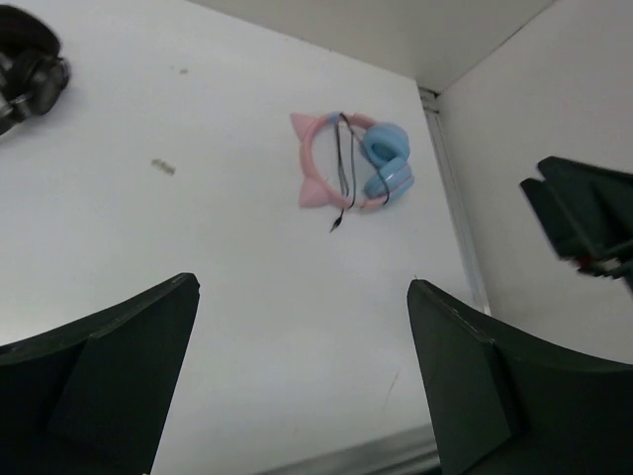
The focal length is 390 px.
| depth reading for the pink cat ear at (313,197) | 60 centimetres |
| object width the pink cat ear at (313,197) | 4 centimetres |
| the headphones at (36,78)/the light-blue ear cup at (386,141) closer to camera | The headphones |
